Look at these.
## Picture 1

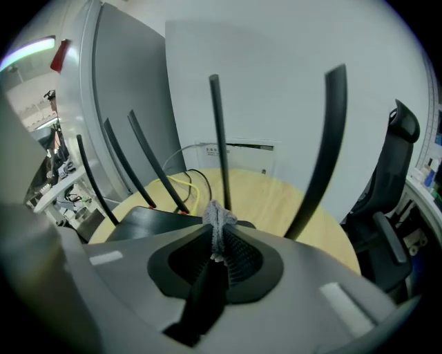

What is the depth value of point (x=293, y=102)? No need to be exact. Approximately 23 cm
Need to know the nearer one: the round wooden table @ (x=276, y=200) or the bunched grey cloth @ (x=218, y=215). The bunched grey cloth
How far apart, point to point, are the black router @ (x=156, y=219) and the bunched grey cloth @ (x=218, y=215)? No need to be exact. Approximately 12 cm
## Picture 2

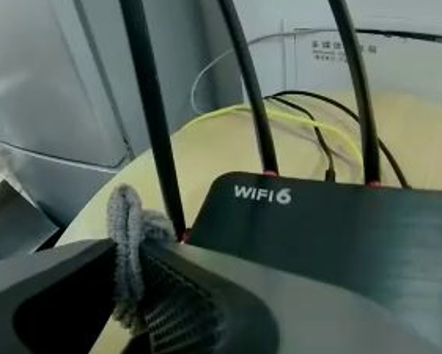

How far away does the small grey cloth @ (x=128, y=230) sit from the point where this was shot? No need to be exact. Approximately 10 cm
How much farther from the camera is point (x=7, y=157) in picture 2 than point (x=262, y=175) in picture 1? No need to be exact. 15 cm
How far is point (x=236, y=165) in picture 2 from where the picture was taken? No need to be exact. Approximately 27 cm
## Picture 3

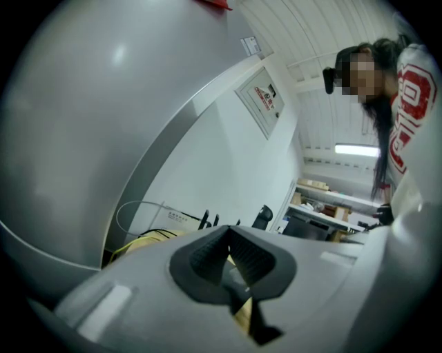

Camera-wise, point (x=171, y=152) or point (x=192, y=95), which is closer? Point (x=192, y=95)
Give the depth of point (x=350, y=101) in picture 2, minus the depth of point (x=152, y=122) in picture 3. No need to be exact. 20 cm
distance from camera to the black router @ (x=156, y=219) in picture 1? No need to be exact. Approximately 15 cm
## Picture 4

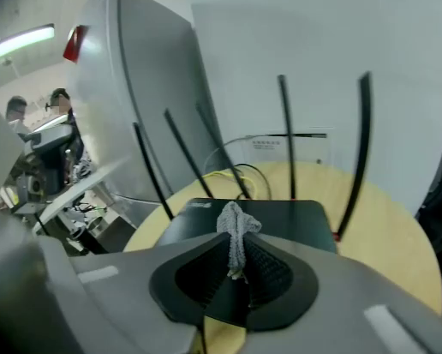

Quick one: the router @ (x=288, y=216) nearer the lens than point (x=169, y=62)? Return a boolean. True
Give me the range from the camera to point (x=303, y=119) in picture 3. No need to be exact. Approximately 141 cm
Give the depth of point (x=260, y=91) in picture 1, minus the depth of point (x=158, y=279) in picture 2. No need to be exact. 15 cm
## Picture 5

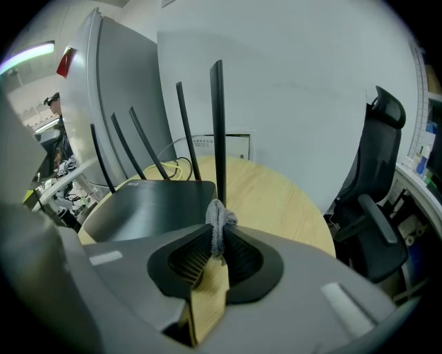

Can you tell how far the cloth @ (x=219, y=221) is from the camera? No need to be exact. Approximately 10 cm
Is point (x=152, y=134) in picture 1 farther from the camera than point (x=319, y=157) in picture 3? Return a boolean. False
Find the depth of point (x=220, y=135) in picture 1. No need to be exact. Approximately 11 cm
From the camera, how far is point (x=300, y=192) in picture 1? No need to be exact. Approximately 24 cm
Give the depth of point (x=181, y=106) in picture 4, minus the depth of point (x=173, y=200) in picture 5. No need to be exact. 33 cm
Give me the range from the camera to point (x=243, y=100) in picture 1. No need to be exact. Approximately 28 cm
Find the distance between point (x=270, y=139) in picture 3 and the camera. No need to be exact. Approximately 81 cm
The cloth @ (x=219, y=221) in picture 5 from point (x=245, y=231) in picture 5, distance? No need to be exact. Approximately 3 cm
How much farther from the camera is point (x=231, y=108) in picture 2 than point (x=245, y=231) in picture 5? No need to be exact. 25 cm
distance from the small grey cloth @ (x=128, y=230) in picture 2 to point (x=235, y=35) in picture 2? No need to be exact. Approximately 13 cm
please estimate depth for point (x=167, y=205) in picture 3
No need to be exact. Approximately 47 cm
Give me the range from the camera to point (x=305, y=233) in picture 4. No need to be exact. Approximately 13 cm
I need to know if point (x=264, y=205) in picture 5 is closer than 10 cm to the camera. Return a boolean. False
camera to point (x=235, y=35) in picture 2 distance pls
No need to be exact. Approximately 14 cm
